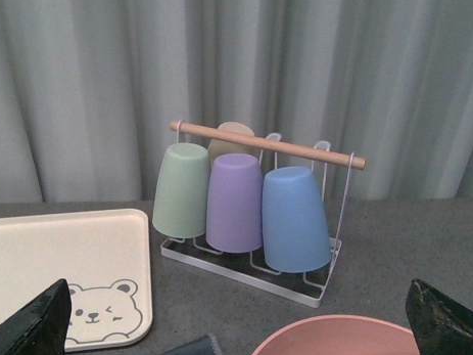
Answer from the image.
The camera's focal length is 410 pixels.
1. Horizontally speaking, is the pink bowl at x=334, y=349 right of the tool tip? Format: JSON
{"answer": true}
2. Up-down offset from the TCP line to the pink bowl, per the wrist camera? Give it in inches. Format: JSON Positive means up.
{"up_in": -9}
